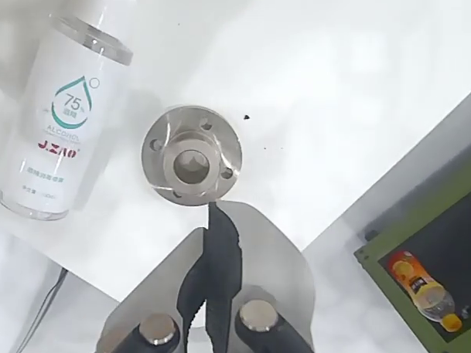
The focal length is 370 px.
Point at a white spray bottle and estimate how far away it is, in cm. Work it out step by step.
Pixel: (76, 82)
Edges: (36, 54), (124, 84)
Apparent size = √((124 − 36)² + (84 − 54)²) = 93 px
Physical size ≈ 4.0 cm
Depth = focal length × physical size / apparent size = 370 × 4.0 / 93 = 15.9 cm
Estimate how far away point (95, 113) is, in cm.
17.5
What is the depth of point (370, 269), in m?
0.777
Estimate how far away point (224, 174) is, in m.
0.215
